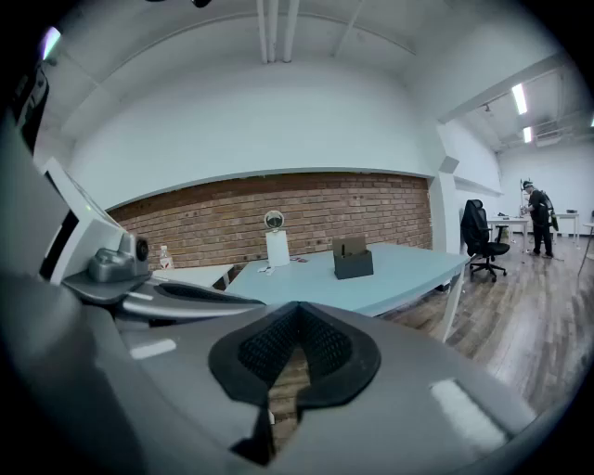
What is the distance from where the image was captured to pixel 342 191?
113.8 cm

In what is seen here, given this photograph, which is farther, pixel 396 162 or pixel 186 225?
pixel 396 162

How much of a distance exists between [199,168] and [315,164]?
0.858 metres

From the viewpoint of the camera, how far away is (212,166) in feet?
2.809

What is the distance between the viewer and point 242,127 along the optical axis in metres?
0.863

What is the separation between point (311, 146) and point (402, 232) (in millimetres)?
1198

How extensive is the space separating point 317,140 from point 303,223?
2.173 ft

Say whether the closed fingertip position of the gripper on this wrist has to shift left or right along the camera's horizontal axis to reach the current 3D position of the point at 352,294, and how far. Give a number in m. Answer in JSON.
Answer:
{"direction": "right", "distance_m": 0.182}

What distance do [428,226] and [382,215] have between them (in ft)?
2.431

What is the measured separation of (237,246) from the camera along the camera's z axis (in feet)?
3.407

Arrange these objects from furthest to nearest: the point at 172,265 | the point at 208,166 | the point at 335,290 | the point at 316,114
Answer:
1. the point at 316,114
2. the point at 208,166
3. the point at 172,265
4. the point at 335,290

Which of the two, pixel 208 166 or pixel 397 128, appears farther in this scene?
pixel 397 128

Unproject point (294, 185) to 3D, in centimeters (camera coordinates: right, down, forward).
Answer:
(-2.8, -40.3, 107.9)

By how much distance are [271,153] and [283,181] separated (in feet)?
0.763

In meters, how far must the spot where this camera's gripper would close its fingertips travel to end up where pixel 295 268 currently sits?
0.675

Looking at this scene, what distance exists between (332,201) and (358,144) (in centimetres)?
55.6

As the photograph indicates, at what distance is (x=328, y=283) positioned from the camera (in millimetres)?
532

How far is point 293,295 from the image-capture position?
0.467 metres

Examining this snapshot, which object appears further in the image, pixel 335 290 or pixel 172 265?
pixel 172 265

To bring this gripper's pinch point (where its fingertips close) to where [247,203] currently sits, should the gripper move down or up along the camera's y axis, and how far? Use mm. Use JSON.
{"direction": "up", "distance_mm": 301}

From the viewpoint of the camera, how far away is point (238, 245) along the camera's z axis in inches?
40.98

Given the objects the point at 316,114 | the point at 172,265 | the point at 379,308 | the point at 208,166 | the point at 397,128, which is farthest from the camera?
the point at 397,128

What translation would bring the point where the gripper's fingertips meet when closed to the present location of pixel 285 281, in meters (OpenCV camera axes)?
(-0.050, 0.151, 0.495)

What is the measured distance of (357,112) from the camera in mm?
999

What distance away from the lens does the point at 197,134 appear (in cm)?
81.0

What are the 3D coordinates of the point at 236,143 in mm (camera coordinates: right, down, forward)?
(-453, -675, 868)

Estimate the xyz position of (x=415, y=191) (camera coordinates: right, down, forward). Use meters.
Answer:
(1.302, -0.490, 1.255)
